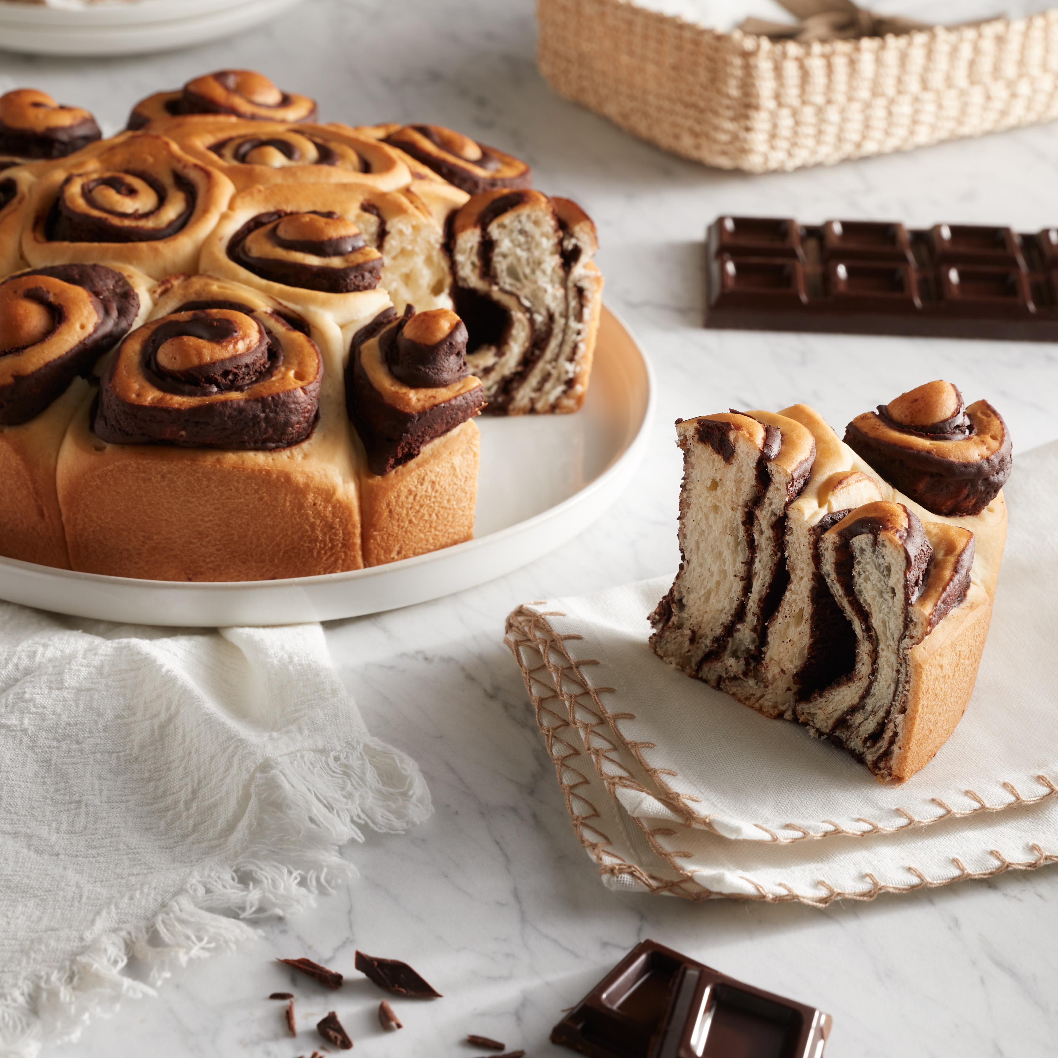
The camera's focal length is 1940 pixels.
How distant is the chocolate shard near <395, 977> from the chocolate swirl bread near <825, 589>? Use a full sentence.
Taking depth into account, the chocolate swirl bread near <825, 589> and the chocolate shard near <395, 977> are 15.0 cm apart.
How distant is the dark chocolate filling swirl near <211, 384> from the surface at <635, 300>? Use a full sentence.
Taking depth into account, the surface at <635, 300> and the dark chocolate filling swirl near <211, 384> are 27.6 cm apart.
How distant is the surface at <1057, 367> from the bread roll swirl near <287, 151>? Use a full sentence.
Taking depth into account, the bread roll swirl near <287, 151> and the surface at <1057, 367> are 30.5 cm apart.
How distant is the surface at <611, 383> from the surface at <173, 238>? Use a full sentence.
Taking depth into account, the surface at <173, 238> and the surface at <611, 383> are 17.3 cm apart.
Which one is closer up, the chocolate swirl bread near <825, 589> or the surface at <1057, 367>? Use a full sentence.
Comparing the chocolate swirl bread near <825, 589> and the surface at <1057, 367>, the smaller distance from the camera belongs to the chocolate swirl bread near <825, 589>.
